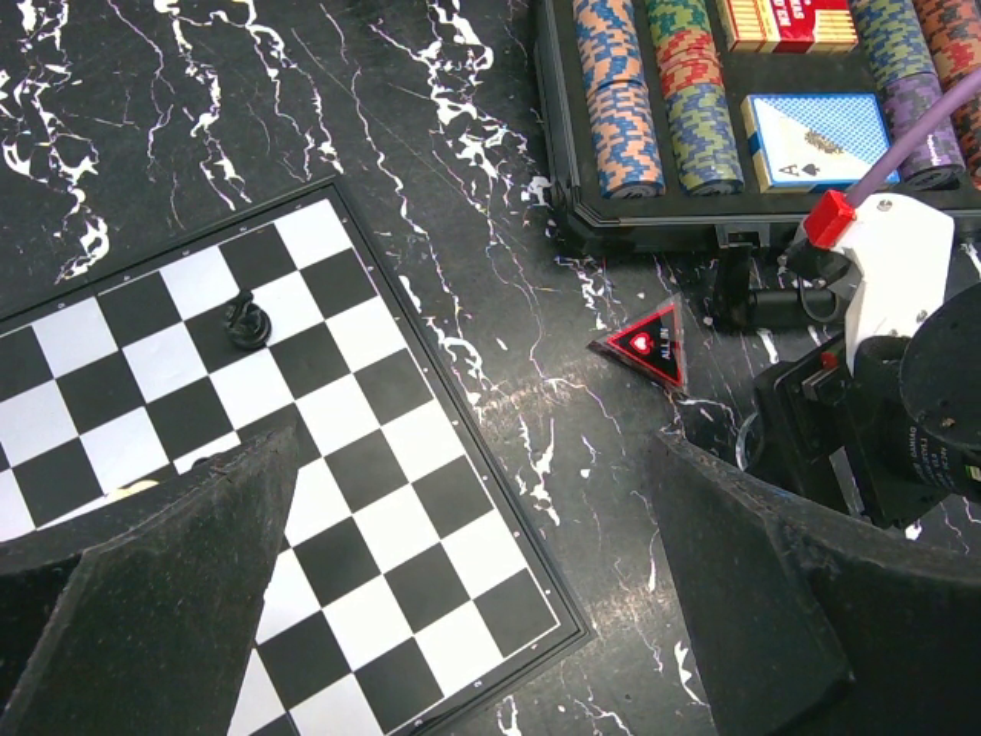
Fingertips to the chessboard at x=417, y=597, what's the distance? Tell me briefly. -> Roughly 20.2 cm.
